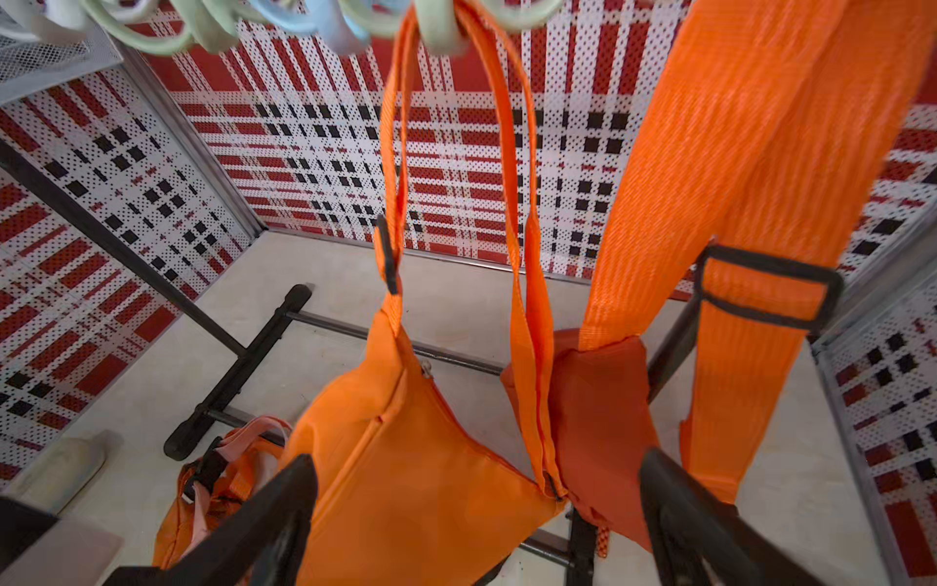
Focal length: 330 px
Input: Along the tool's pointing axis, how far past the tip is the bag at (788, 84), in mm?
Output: 46 mm ahead.
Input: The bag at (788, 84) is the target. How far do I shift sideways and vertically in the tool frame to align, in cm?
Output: The gripper should go 9 cm right and 9 cm up.
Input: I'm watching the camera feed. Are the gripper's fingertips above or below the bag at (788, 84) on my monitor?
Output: The gripper's fingertips appear below the bag at (788, 84) in the frame.
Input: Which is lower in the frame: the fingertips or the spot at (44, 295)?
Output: In the frame, the fingertips appear lower than the spot at (44, 295).
